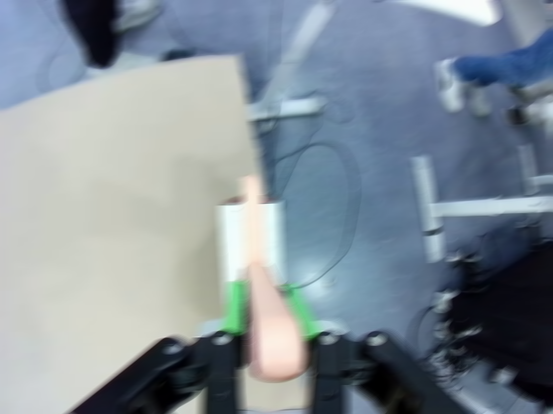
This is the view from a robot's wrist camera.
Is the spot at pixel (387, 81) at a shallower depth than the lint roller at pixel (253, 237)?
no
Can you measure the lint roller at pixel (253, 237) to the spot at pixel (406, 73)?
1.62 m
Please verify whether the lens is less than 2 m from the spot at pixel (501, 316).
yes
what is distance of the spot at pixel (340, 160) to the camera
1.32 m
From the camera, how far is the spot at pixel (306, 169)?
1.28 m
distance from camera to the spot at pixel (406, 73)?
1.44 m
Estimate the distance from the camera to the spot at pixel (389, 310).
1.35 m
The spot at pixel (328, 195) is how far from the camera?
1.30 m
